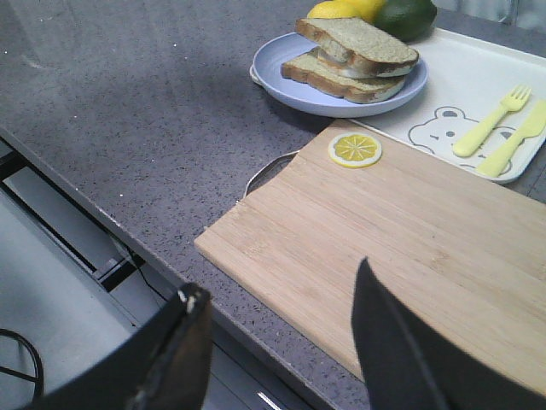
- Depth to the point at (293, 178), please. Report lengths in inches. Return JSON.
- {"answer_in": 17.5}
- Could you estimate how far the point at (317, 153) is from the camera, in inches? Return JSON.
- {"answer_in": 18.4}
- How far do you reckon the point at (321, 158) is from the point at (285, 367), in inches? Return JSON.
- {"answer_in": 8.8}
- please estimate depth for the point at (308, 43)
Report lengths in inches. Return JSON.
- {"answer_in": 24.4}
